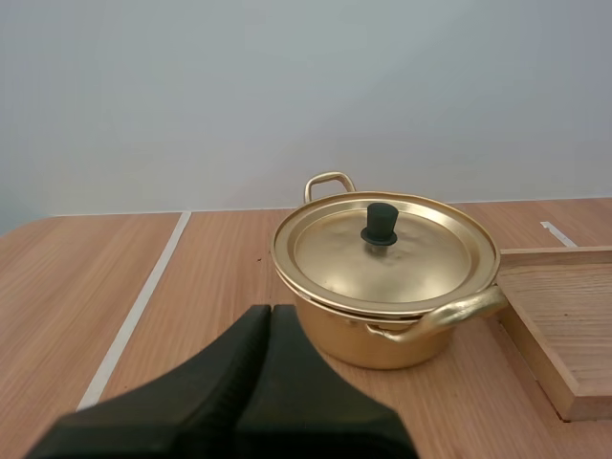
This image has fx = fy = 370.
Q1. Quick check: width of the gold pot? I need it in inches. Round it.
A1. 6

Q2. Please estimate how far the gold pot at (x=385, y=270) lies from the gold lid at (x=443, y=260). I need it in inches. Round it.
A2. 2

